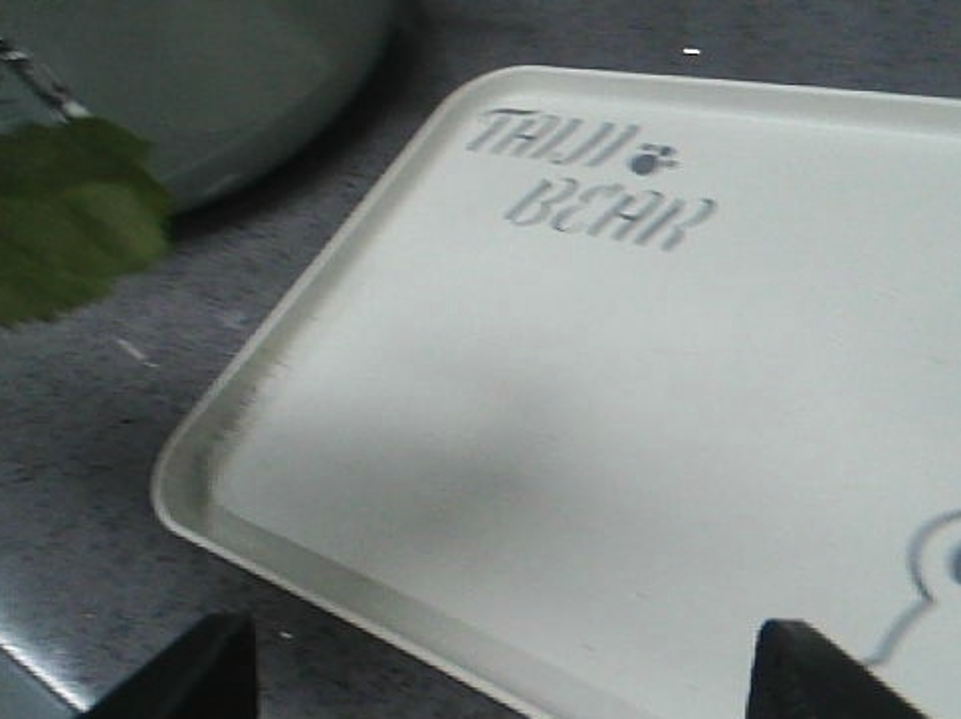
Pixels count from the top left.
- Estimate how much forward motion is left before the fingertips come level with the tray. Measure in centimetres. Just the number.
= 22.2
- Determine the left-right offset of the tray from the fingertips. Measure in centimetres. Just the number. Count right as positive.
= +5.4
